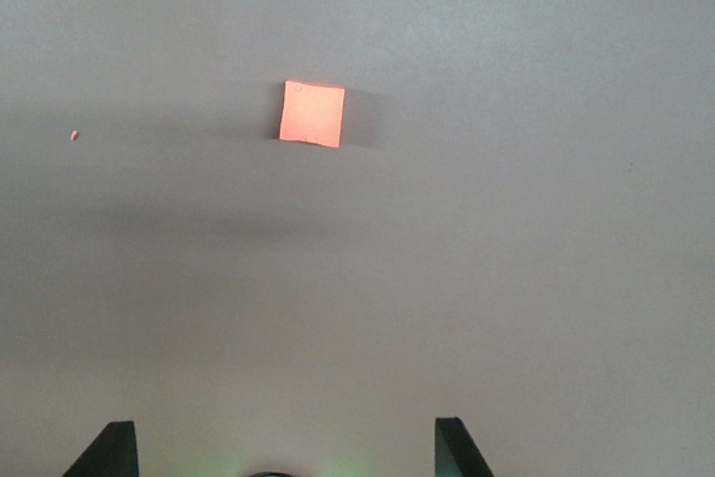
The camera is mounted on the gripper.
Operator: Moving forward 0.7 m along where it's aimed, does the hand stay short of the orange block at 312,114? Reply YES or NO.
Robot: NO.
